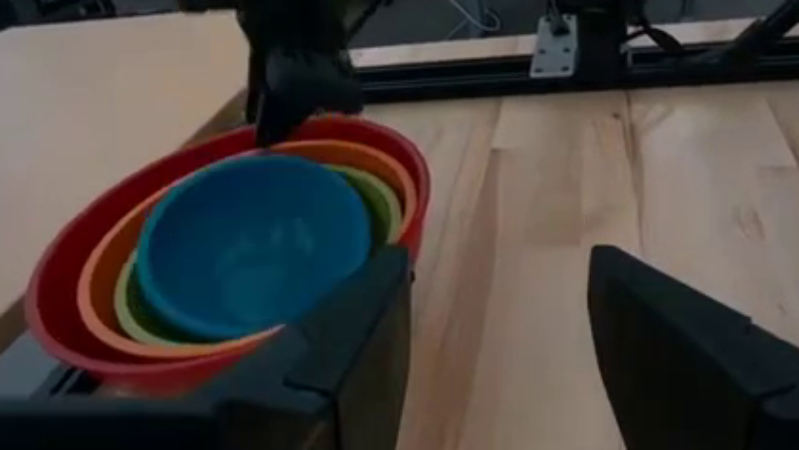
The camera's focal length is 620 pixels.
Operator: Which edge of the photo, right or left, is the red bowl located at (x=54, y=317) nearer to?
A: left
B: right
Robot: A: left
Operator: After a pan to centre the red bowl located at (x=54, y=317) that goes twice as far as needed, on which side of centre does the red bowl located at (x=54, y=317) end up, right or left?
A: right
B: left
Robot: A: right
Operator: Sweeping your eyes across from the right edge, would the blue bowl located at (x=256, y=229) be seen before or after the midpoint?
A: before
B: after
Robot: B: after
